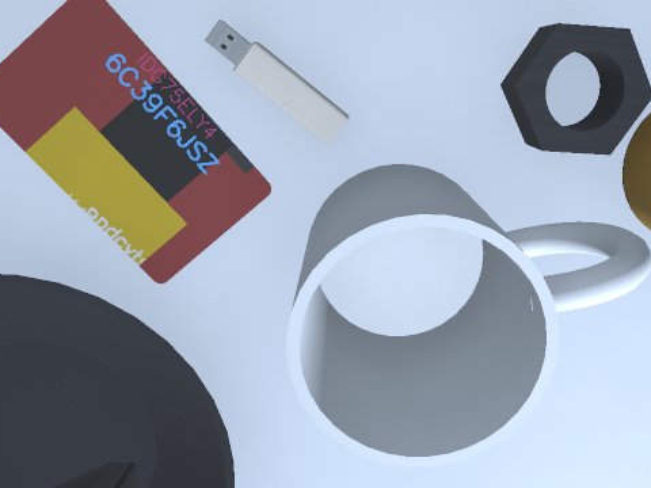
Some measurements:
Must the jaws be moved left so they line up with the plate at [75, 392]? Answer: yes
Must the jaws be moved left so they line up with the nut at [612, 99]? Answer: no
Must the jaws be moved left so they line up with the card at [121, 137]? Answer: yes
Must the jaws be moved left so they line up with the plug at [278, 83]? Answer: yes
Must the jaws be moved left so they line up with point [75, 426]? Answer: yes
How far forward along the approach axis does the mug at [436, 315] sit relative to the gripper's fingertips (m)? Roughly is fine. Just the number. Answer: 0.12
